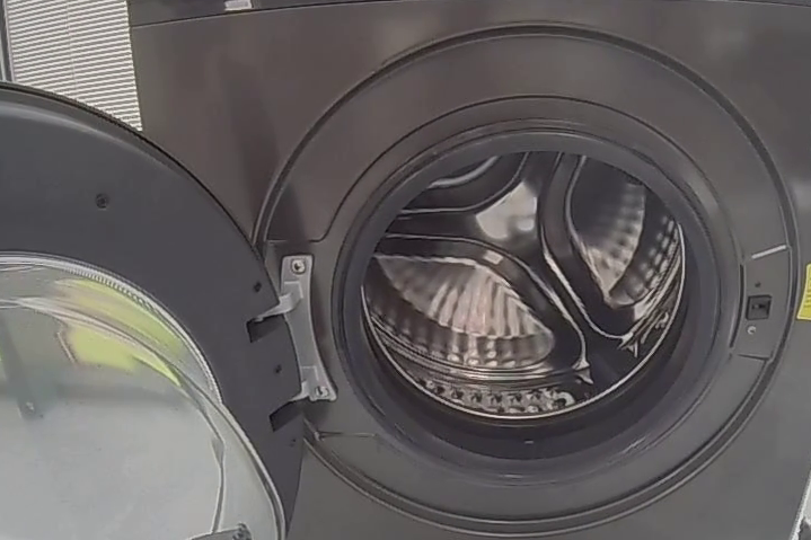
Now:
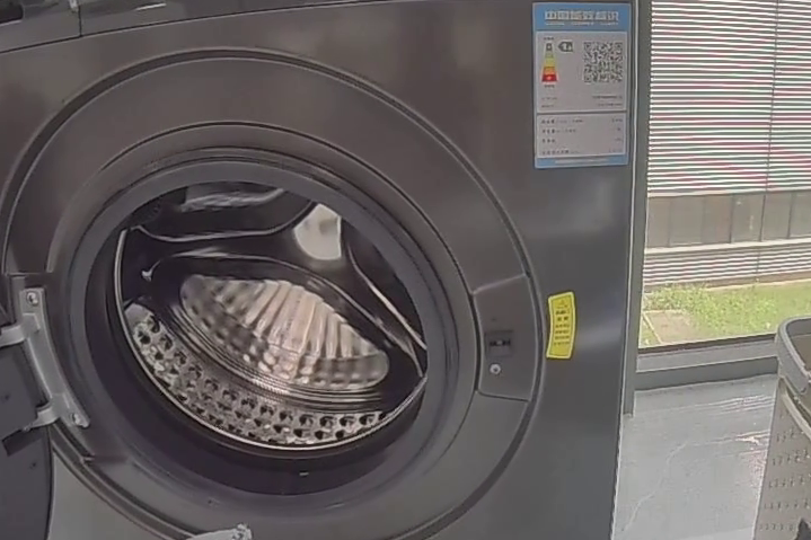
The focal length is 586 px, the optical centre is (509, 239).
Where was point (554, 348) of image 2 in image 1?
[804, 311]
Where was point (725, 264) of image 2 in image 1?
out of view
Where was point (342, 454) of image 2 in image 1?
[567, 422]
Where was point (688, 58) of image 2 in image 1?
hidden
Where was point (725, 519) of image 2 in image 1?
out of view
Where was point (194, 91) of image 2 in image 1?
[529, 63]
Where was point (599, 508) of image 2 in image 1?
[805, 460]
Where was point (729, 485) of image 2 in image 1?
out of view
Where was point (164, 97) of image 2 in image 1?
[496, 66]
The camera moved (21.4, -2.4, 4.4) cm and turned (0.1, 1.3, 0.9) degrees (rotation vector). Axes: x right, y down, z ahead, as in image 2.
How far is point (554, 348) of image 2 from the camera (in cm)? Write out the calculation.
In image 1: (804, 311)
Lens distortion: too large to triangulate
Estimated depth ≈ 44.5 cm
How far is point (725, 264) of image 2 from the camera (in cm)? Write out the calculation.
In image 1: out of view, so can't triangulate
Estimated depth ≈ 118.8 cm
